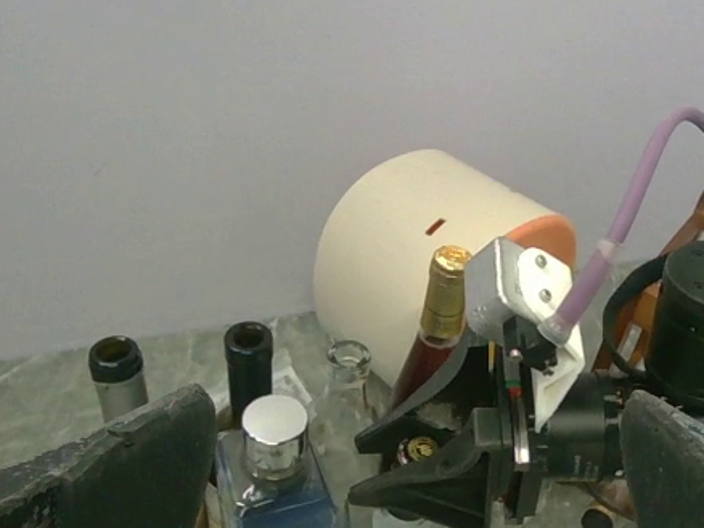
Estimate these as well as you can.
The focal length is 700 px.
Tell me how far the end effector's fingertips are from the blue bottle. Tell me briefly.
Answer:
From the end effector fingertips to the blue bottle it is 0.247 meters.
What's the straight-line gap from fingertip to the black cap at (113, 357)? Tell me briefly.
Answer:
From the fingertips, the distance to the black cap at (113, 357) comes to 0.314 meters.
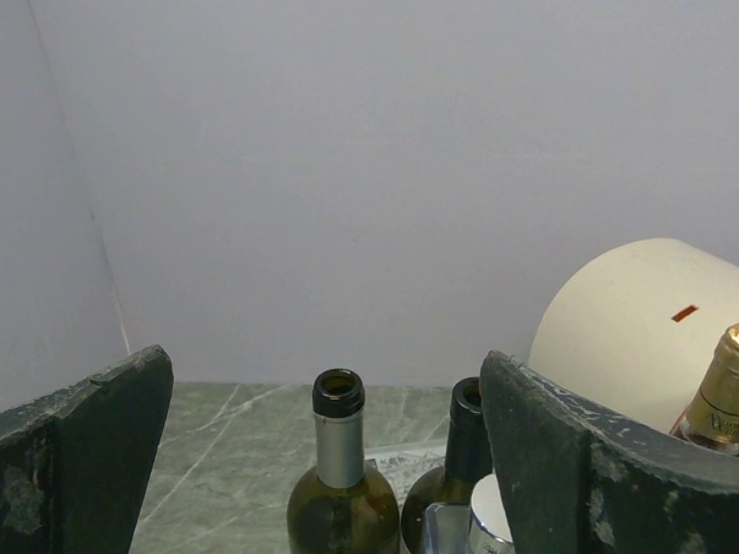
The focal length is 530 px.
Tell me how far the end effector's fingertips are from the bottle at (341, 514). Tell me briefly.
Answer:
From the end effector fingertips to the bottle at (341, 514) it is 0.204 meters.
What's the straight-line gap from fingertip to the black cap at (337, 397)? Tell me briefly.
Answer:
From the fingertips, the distance to the black cap at (337, 397) comes to 0.136 meters.
